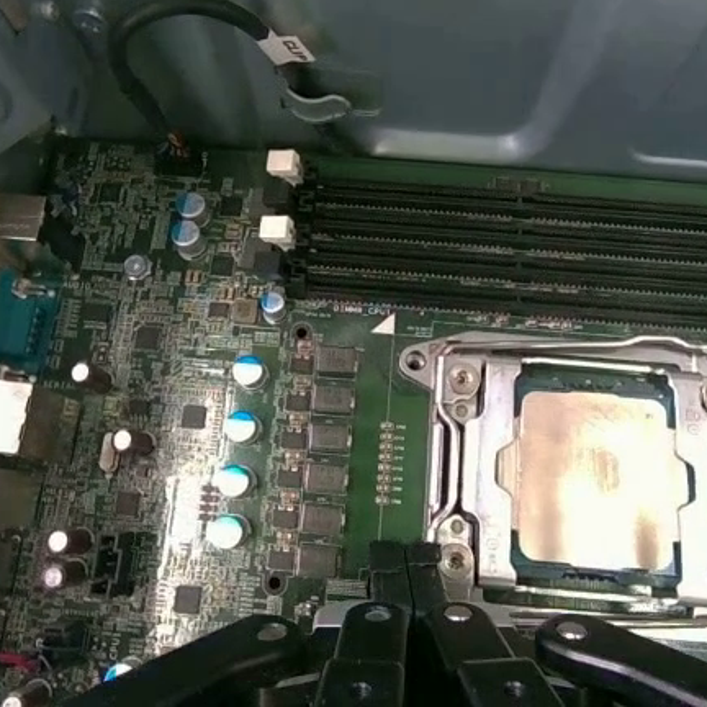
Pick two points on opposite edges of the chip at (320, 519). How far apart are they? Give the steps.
Actual size ≈ 1.0 cm
Edges: (302, 517), (342, 522)
Size in the image = √((342 - 302)² + (522 - 517)²) = 40 px
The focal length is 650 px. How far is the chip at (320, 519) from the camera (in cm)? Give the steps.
Distance = focal length × actual size / size in the image = 650 × 1.0 / 40 = 16.2 cm
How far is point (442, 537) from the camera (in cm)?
16.3
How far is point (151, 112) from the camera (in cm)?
17.2
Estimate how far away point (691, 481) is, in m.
0.165
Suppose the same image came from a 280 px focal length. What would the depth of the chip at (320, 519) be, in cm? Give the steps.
Distance = focal length × actual size / size in the image = 280 × 1.0 / 40 = 7.0 cm
